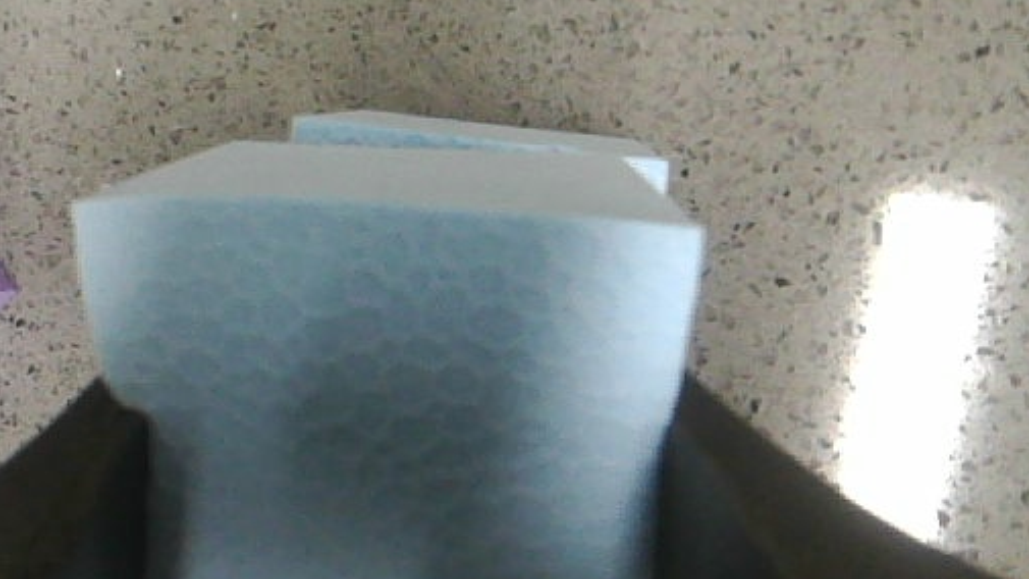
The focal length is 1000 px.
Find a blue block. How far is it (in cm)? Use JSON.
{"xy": [402, 359], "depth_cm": 9.4}
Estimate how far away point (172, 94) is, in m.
0.243
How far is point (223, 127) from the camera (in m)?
0.239
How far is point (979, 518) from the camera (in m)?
0.197
